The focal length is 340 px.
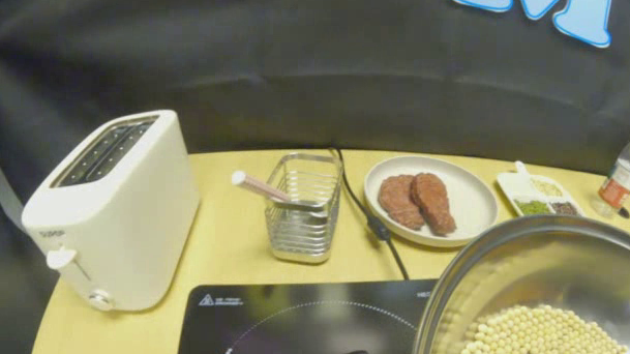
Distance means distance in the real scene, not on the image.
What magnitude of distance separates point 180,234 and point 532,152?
70.6 centimetres

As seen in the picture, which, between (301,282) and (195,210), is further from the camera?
(195,210)

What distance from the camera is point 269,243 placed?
0.408 m

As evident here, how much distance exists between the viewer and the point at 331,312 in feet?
0.945

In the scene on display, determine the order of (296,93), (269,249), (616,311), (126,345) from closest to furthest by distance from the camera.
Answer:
(616,311) → (126,345) → (269,249) → (296,93)

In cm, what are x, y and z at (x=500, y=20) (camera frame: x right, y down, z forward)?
(28.7, -33.0, 44.3)

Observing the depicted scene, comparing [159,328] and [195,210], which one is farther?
[195,210]

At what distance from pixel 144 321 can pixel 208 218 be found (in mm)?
204

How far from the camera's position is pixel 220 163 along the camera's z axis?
61.7cm

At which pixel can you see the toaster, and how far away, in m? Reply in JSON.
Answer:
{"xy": [116, 208], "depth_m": 0.276}

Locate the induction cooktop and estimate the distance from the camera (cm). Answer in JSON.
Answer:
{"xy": [281, 343], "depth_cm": 26.2}

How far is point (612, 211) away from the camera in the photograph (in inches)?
18.72

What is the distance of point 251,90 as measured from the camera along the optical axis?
54.7cm

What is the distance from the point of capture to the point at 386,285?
1.018ft

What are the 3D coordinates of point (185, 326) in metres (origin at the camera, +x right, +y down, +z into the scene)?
(-0.135, 0.158, 0.280)

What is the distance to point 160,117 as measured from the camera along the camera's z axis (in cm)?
40.9

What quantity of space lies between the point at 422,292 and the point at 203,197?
388 mm

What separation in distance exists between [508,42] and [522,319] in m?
0.521

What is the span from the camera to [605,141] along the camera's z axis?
22.52 inches
